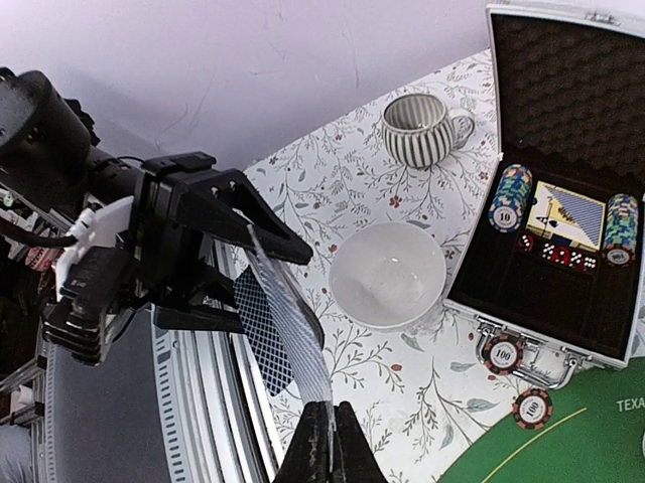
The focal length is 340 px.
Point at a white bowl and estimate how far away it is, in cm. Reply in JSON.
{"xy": [388, 271], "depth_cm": 38.0}
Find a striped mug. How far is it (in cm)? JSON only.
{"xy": [421, 131], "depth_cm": 40.0}
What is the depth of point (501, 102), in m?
0.320
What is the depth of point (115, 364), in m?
0.481
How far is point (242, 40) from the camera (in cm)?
49.8
